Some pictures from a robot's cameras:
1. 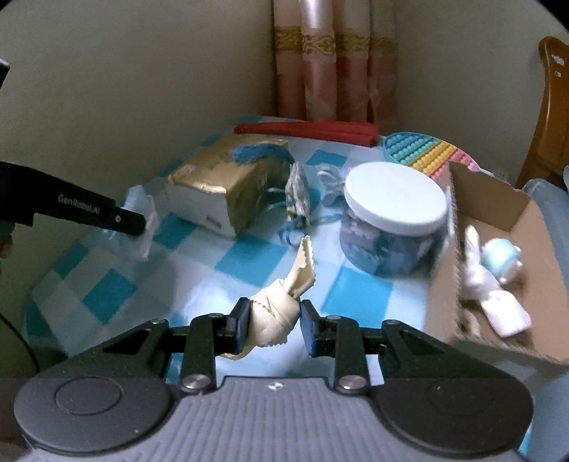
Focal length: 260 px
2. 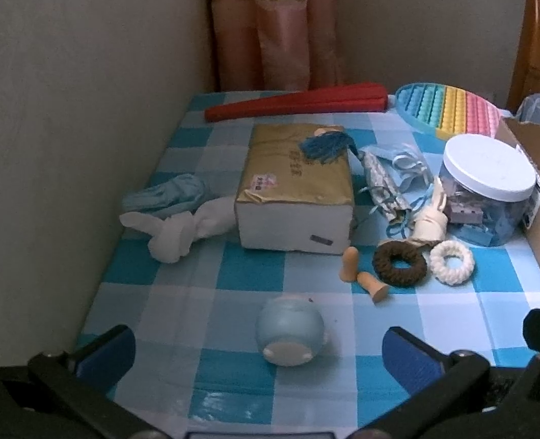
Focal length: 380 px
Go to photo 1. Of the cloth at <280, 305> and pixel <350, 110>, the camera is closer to the cloth at <280, 305>.
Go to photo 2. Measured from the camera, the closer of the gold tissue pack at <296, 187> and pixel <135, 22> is the gold tissue pack at <296, 187>.
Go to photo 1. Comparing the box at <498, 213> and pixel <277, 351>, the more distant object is the box at <498, 213>.
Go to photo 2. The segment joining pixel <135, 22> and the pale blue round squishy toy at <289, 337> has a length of 36.1 cm.
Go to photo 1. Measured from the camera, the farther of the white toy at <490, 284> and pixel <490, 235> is pixel <490, 235>.
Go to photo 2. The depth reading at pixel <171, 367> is 25.3 cm.
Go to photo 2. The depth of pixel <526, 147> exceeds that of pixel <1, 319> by 21.4 cm.
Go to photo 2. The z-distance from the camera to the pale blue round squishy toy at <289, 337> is 22.9 cm.
